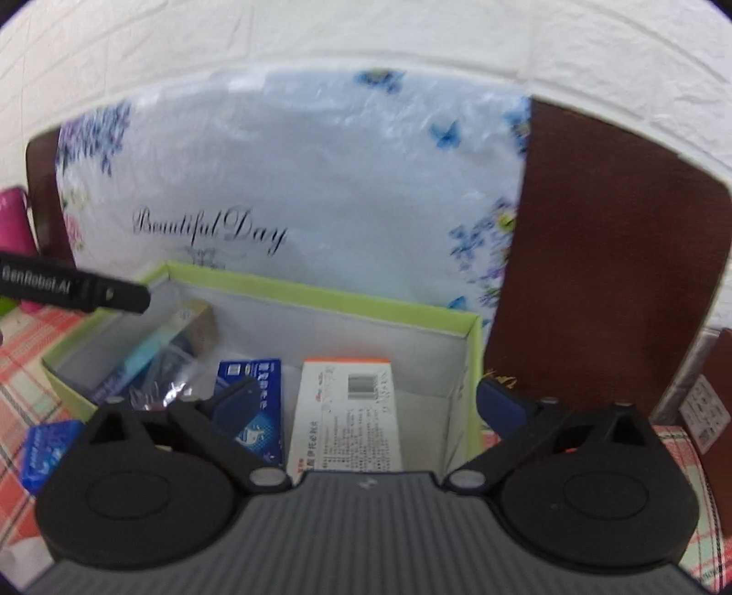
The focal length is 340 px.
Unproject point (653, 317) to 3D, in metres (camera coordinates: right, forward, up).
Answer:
(0.229, 0.201, -0.016)

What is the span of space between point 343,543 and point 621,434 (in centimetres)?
7.8

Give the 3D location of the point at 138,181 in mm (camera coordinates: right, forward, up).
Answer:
(-208, 246, 105)

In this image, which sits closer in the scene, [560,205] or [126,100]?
[560,205]

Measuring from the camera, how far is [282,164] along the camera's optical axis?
8.51 inches

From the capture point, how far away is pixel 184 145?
222mm

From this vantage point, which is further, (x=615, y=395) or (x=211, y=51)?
(x=615, y=395)

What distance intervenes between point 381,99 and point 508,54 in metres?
0.10

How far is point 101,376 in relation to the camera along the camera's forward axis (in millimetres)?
205

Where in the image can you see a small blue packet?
[44,452]

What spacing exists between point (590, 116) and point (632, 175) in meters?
0.05

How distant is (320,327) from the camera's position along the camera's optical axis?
0.26 meters

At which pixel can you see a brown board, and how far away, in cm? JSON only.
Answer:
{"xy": [603, 274], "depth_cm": 20.0}

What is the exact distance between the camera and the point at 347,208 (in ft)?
0.73

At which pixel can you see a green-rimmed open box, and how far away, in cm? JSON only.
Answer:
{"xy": [320, 297], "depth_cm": 25.1}

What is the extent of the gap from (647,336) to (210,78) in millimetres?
406

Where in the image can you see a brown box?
(714, 402)

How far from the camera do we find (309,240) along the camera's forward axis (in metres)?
0.24

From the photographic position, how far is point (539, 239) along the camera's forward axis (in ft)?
0.66

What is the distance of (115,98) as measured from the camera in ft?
0.76

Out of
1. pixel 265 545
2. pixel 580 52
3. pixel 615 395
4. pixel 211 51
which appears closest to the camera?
pixel 265 545
